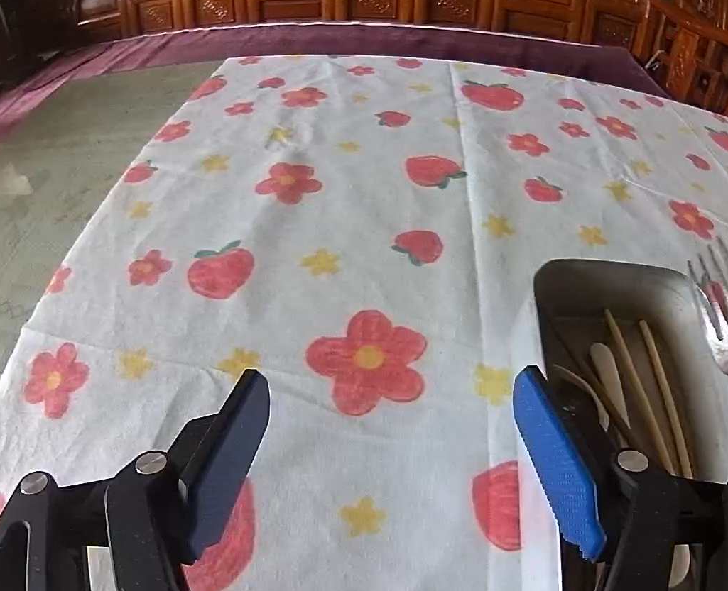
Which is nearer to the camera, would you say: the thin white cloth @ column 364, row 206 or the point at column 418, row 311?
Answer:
The point at column 418, row 311
